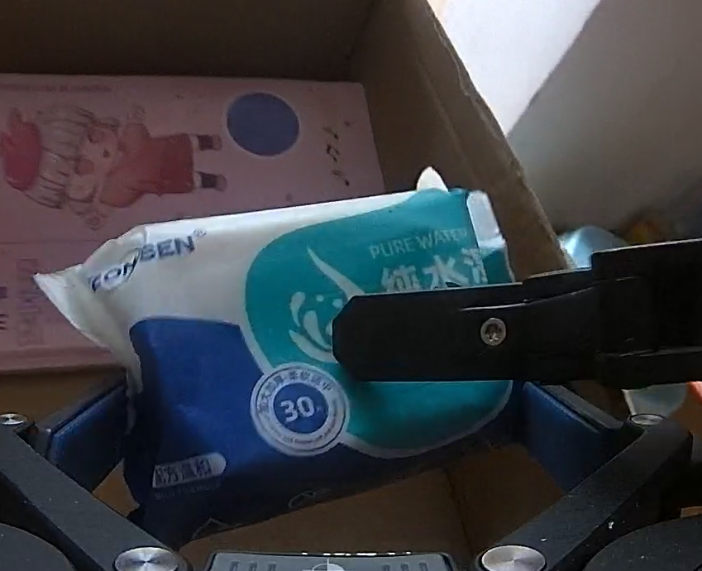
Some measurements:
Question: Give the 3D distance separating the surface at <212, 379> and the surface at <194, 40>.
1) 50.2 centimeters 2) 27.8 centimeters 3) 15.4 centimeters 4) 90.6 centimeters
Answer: 3)

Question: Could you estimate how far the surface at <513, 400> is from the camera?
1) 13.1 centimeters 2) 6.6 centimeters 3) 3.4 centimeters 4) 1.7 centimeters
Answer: 1)

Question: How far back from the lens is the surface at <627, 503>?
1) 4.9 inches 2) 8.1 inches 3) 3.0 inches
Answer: 3)

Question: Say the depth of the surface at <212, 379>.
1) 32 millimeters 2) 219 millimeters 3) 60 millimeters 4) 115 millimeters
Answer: 4)

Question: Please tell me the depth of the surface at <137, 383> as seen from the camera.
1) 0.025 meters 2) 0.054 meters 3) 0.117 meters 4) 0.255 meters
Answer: 3)

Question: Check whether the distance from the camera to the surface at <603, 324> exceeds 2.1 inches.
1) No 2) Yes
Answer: 2)

